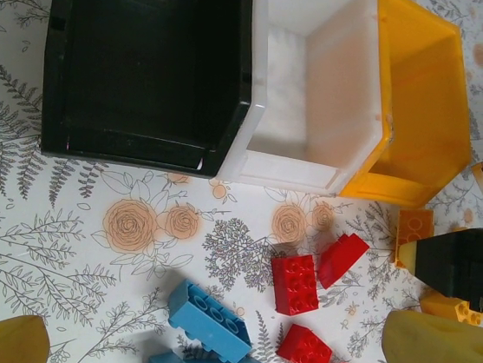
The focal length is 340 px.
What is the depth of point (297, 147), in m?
0.327
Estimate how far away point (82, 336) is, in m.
0.231
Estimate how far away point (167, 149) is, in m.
0.231
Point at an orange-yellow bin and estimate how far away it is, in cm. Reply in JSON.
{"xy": [422, 151], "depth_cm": 35.0}
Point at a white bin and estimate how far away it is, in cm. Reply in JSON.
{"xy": [318, 130], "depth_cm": 31.9}
